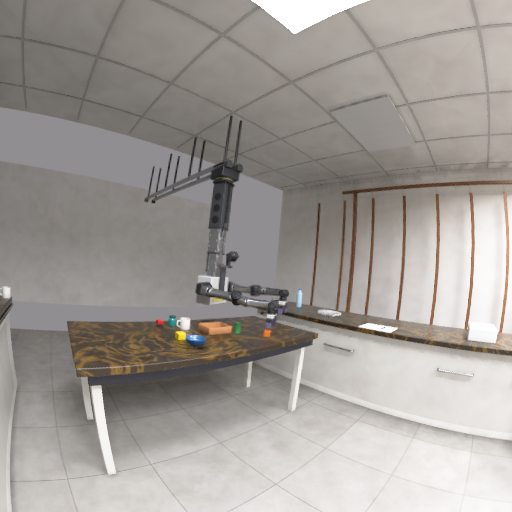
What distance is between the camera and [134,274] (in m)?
6.415

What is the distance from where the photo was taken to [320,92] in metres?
2.189

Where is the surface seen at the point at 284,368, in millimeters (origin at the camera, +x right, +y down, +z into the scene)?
(373, 1472, 3141)

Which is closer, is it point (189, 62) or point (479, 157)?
point (189, 62)

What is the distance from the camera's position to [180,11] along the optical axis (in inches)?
48.43

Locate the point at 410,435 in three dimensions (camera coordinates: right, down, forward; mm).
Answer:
(1405, 1632, 1643)

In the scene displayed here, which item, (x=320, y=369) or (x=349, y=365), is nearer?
(x=349, y=365)

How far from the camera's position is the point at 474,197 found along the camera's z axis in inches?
112.53

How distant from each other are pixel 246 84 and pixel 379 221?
3125 mm

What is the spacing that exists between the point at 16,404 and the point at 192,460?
1639mm

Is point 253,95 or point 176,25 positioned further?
point 253,95

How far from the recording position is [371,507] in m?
0.916

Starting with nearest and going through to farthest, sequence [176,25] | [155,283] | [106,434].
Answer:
[106,434] → [176,25] → [155,283]

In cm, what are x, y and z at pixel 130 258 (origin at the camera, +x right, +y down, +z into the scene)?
(-335.0, 6.7, 632.6)

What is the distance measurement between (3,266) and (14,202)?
1.522 metres

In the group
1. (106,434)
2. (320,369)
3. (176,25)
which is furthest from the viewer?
(320,369)

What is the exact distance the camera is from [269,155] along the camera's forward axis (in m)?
3.941

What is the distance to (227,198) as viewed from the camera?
2.564m

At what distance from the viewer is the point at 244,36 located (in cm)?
153.1

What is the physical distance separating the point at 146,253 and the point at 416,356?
6.573 metres

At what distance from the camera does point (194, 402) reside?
7.362 feet

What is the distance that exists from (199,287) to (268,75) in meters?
2.110

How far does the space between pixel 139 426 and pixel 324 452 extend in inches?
59.48
